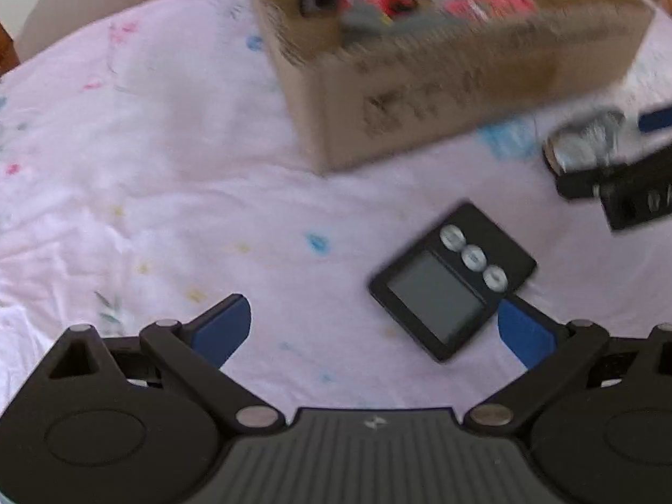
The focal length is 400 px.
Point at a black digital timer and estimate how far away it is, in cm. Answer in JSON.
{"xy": [443, 288], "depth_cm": 17.4}
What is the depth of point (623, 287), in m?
0.18
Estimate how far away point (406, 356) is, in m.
0.16
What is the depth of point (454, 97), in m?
0.20
